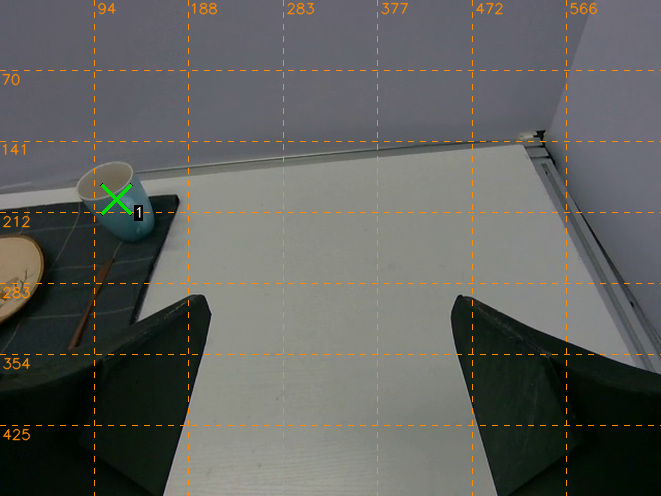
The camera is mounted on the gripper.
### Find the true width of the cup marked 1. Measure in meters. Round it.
Best guess: 0.08 m.

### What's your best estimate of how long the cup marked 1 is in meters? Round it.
Somewhere around 0.12 m.

